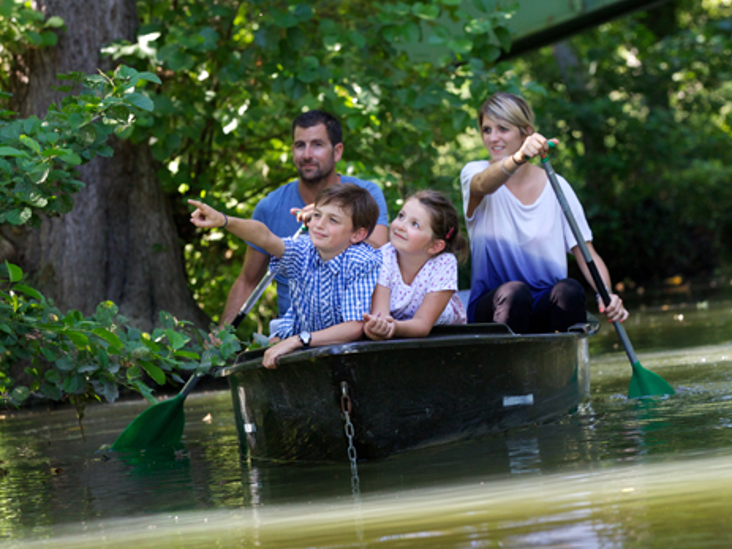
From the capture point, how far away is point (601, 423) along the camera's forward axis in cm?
1115

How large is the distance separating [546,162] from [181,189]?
776 centimetres

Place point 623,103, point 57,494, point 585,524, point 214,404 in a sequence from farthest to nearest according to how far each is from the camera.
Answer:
1. point 623,103
2. point 214,404
3. point 57,494
4. point 585,524

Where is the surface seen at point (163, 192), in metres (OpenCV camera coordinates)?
(-1.51, -0.61, 19.21)

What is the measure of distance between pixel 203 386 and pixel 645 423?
909cm

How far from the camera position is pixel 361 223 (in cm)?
1025

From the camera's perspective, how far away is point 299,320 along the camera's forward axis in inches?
422

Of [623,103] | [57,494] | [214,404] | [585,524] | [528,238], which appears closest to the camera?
[585,524]

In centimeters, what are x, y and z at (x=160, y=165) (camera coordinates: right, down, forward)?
(-154, -82, 1929)

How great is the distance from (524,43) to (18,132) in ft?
57.3

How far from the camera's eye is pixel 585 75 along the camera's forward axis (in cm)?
3614

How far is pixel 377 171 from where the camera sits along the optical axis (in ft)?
63.6

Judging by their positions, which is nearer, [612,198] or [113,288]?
[113,288]

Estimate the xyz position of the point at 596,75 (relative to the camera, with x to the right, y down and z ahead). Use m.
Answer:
(3.21, -2.77, 35.61)

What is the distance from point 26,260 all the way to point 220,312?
11.0 feet

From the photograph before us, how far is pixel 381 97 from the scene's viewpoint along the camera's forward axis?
18527 millimetres

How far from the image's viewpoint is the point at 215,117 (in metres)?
18.8

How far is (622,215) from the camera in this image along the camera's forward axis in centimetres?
3567

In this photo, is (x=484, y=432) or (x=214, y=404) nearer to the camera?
(x=484, y=432)

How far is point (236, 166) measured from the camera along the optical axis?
21527 millimetres

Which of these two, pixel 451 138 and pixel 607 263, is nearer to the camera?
pixel 451 138

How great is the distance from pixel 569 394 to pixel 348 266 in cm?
218

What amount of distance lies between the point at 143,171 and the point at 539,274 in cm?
655
